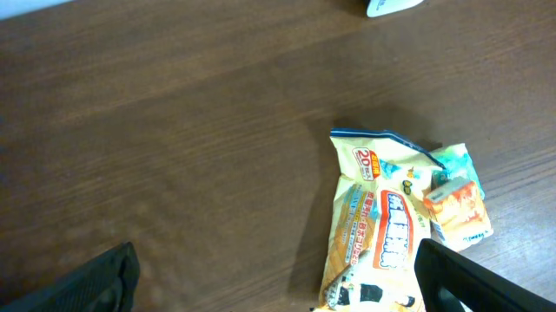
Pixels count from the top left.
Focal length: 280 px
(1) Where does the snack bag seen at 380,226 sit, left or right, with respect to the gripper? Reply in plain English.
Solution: The answer is right.
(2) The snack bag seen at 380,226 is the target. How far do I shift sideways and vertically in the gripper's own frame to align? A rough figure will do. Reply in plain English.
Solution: Shift 106 millimetres right and 122 millimetres down.
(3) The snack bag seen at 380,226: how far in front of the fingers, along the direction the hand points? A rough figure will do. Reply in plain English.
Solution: 161 millimetres more.
